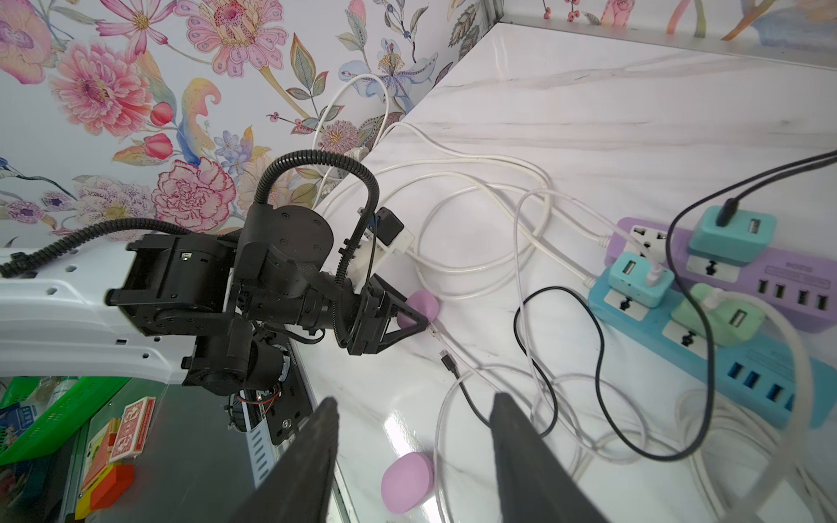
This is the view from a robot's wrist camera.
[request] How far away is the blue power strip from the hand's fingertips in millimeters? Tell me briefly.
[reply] The fingertips are 301 mm from the blue power strip.
